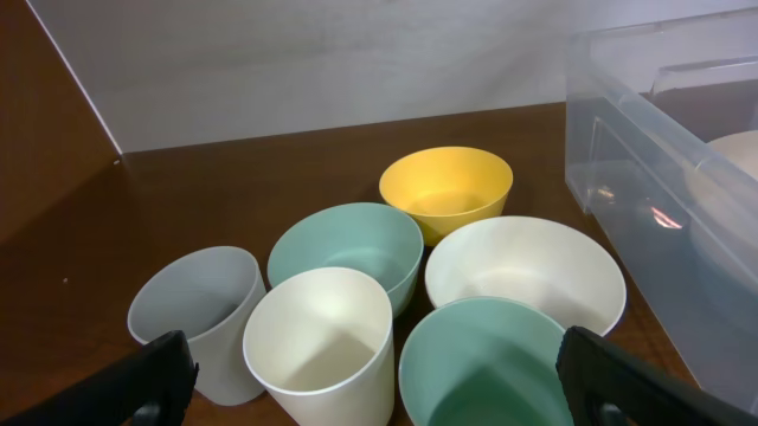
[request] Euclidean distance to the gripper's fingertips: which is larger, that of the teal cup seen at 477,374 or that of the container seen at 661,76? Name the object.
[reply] the container
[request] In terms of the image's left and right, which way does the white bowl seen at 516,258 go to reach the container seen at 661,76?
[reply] right
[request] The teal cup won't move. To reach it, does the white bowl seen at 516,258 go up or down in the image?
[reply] down
